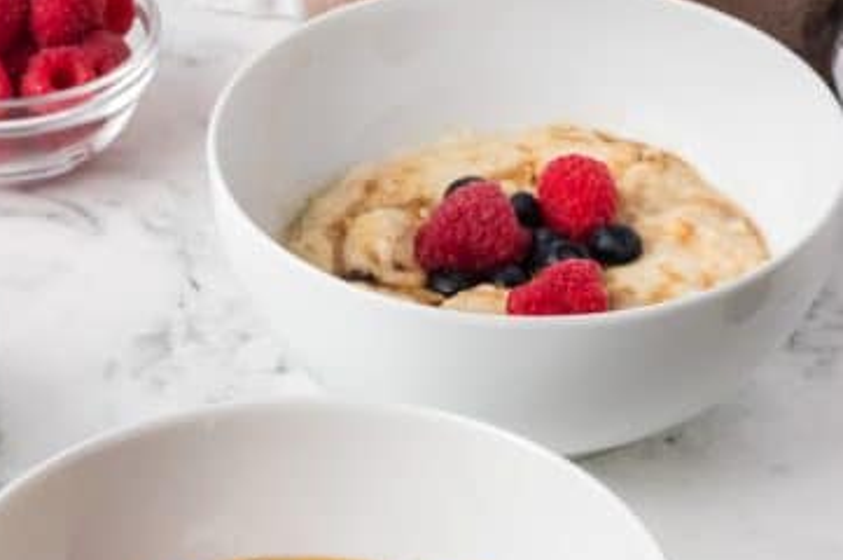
**Depth estimate for the bowl rim located at column 262, row 411, please.
a. 192 millimetres b. 1883 millimetres c. 412 millimetres d. 881 millimetres**
d. 881 millimetres

**depth from camera for the white ceramic bowl located at column 300, row 514
a. 476 millimetres b. 887 millimetres**
b. 887 millimetres

**Please tell me the depth of the small glass bowl located at column 12, row 120 as seen from the camera.
a. 1050 millimetres b. 530 millimetres c. 2080 millimetres**
a. 1050 millimetres

**For the log: distance between the bowl rim located at column 262, row 411 and the spot at pixel column 360, row 166?
a. 49 millimetres b. 91 millimetres c. 313 millimetres d. 169 millimetres**
d. 169 millimetres

**Where along the depth axis is the raspberry located at column 470, row 232, counting from the camera?
a. 966 millimetres b. 495 millimetres**
a. 966 millimetres

**Which one is closer to the lens, the spot at pixel column 99, row 141 or the spot at pixel column 141, row 523, in this image?
a. the spot at pixel column 99, row 141 b. the spot at pixel column 141, row 523**
b. the spot at pixel column 141, row 523

**Taking depth into account, what's the distance between the raspberry located at column 470, row 232 and the small glass bowl located at column 12, row 120?
a. 362 millimetres b. 148 millimetres c. 231 millimetres**
b. 148 millimetres

